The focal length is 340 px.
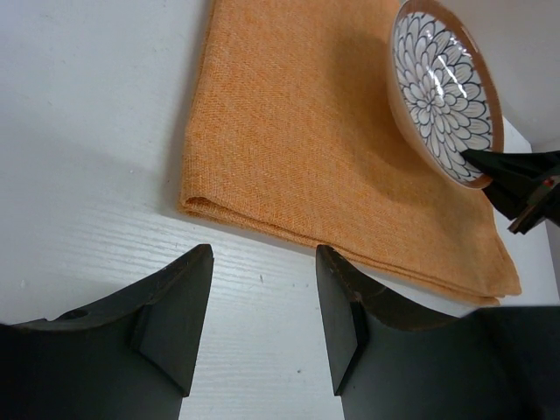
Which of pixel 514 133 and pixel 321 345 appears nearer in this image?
pixel 321 345

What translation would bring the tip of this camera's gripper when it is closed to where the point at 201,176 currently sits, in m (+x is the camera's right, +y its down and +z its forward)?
(-0.042, -0.039, 0.053)

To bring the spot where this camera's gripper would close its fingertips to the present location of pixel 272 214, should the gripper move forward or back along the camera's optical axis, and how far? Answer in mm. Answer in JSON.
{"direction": "forward", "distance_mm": 84}

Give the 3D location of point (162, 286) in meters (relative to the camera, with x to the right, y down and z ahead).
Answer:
(-0.034, 0.020, 0.095)

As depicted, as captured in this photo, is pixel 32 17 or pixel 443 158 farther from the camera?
pixel 443 158

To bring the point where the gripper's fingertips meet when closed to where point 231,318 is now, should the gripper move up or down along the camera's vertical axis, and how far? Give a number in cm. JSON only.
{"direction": "down", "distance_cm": 5.1}

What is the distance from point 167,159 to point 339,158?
0.158m

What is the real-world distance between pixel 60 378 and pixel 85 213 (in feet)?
0.510

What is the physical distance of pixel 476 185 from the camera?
0.360 metres

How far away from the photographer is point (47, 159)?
7.09 inches

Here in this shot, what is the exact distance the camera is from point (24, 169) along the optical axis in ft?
0.567

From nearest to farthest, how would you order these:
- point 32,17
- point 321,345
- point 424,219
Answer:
point 32,17 → point 321,345 → point 424,219

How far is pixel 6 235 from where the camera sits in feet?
0.532

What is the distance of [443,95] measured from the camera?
41.1cm

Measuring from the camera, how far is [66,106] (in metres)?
0.192

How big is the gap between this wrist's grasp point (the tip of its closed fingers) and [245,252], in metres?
0.094

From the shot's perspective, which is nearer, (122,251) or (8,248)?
(8,248)

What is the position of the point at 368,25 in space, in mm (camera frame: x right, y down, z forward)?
(101, -222, 398)

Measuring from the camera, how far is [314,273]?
27.6 centimetres

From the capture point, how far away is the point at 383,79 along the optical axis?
0.393 m

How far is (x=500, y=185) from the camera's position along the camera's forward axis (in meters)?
0.367

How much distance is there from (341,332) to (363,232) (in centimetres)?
21.0

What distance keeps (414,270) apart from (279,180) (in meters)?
0.166

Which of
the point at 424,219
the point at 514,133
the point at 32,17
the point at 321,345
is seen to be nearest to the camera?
the point at 32,17

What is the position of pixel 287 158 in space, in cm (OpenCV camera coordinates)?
(0.4, -4.4, 27.1)

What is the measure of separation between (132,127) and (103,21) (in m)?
0.072

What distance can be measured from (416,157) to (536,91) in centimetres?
43.6
